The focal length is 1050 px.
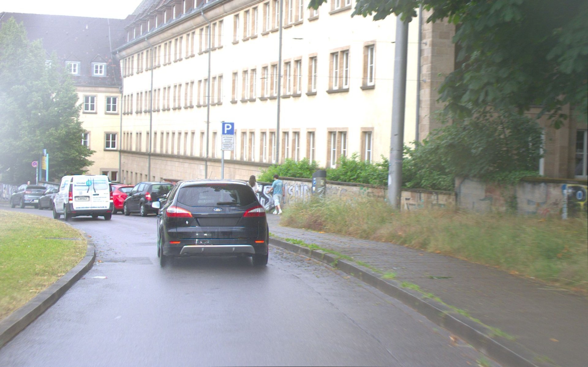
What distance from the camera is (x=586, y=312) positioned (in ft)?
34.5

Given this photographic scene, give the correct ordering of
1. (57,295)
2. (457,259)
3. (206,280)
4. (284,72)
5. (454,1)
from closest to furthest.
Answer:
1. (57,295)
2. (206,280)
3. (457,259)
4. (454,1)
5. (284,72)

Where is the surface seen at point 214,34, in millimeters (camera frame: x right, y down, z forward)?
(-5667, -10580, 76529)

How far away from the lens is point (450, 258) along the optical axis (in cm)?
1748

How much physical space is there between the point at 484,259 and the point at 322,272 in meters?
2.59

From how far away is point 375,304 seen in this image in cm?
1243

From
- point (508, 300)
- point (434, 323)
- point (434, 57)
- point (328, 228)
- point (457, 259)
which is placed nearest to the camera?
point (434, 323)

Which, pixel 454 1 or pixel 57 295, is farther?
pixel 454 1

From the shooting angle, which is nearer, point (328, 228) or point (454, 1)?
point (454, 1)

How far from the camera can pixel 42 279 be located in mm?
14069

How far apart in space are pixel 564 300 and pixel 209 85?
2671 inches

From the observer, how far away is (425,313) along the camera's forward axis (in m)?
11.5

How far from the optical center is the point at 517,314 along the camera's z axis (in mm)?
10492

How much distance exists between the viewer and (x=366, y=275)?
15053 millimetres

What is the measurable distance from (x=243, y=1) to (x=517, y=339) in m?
60.7

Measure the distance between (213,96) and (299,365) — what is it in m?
69.0

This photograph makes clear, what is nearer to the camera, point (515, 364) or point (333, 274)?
point (515, 364)

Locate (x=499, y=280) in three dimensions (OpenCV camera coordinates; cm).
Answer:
(271, 131, 1375)

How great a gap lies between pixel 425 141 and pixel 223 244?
24591 millimetres

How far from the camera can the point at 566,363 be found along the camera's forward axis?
7746 mm

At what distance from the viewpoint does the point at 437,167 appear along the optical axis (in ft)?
112

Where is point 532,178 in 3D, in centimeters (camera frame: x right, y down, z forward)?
(729, -4, 3176)

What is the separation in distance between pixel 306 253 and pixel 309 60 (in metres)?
37.0
